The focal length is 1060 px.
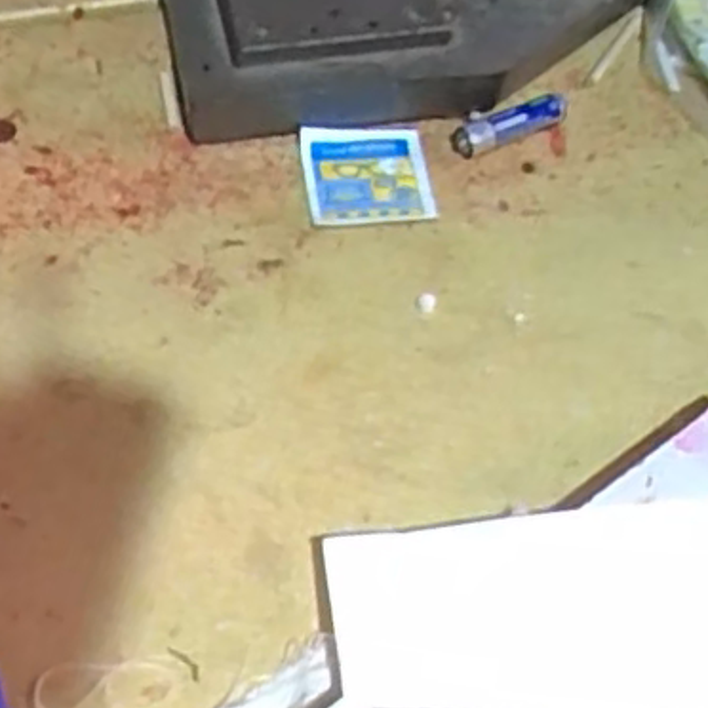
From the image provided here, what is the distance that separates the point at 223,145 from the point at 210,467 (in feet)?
0.451

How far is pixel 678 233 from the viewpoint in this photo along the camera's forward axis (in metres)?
0.420

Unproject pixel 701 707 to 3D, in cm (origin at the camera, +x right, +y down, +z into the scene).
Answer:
(9.5, 9.7, 30.1)

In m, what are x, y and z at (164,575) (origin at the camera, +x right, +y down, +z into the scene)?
(-0.059, 0.069, 0.332)

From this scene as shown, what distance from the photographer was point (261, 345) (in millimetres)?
379

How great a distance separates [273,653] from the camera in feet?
1.060

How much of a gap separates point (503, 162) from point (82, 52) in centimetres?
18.3

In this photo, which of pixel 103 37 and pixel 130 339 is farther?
pixel 103 37

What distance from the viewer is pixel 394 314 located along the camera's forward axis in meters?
0.388

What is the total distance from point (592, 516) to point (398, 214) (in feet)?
0.466

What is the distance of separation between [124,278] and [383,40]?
0.460 feet

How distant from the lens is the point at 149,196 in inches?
16.05

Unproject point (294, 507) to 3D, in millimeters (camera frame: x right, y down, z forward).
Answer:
(-20, 50, 347)

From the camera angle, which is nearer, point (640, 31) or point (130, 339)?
point (130, 339)

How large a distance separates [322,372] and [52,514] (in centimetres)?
10.4

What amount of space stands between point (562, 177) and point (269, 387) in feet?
0.508

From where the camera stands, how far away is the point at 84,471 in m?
0.344

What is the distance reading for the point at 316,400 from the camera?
0.369 meters

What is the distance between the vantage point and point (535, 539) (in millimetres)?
326

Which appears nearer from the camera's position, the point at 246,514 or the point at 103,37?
the point at 246,514

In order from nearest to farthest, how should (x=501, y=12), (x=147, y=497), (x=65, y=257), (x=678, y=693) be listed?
(x=678, y=693), (x=147, y=497), (x=65, y=257), (x=501, y=12)

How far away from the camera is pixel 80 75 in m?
0.433

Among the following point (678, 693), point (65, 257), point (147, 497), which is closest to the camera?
point (678, 693)
